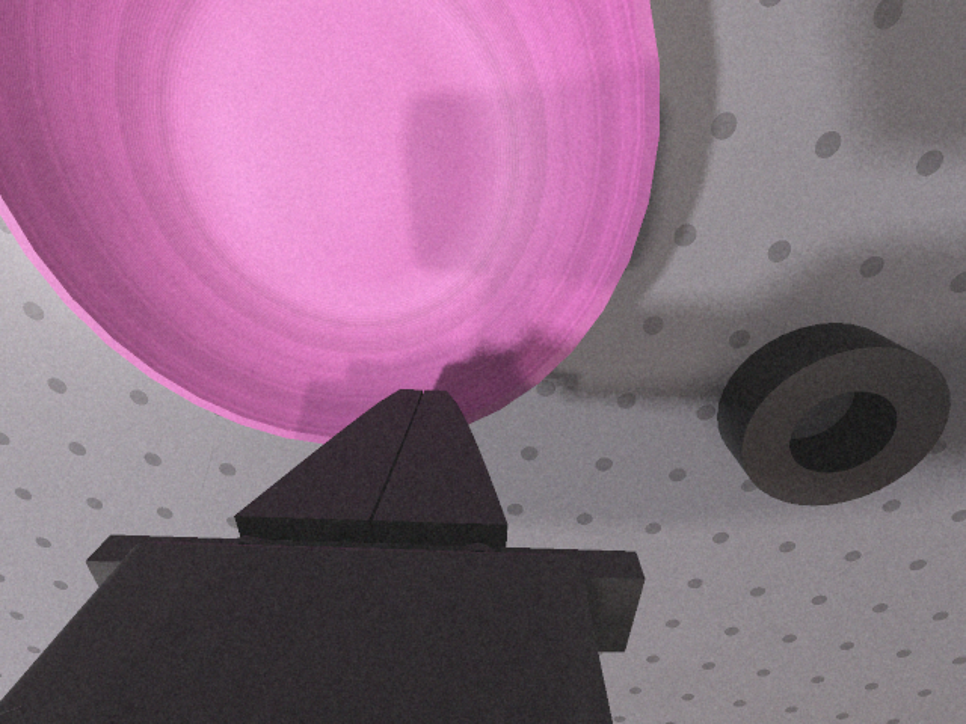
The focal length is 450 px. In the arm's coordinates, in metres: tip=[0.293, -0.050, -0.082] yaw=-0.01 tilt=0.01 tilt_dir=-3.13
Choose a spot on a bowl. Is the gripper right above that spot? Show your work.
Bowl: at (329, 189)
Where the gripper would land: (429, 377)
Offset right in the image: about -0.030 m
Offset up in the image: about 0.053 m
Image right, in the arm's axes = (cos(yaw), sin(yaw)) = (cos(-0.01), sin(-0.01)) = (1.000, -0.010)
Image up, in the arm's axes = (-sin(yaw), cos(yaw)) = (0.010, 1.000)
Move = offset right * image right + offset up * image up = -0.030 * (1.000, -0.010) + 0.053 * (0.010, 1.000) = (-0.029, 0.053) m
Target = tip + move = (0.293, -0.050) + (-0.029, 0.053) = (0.264, 0.003) m
Distance to move = sqrt((-0.029)^2 + 0.053^2) = 0.060 m
Lined up (within 0.02 m)? 0.060 >= 0.02, so no
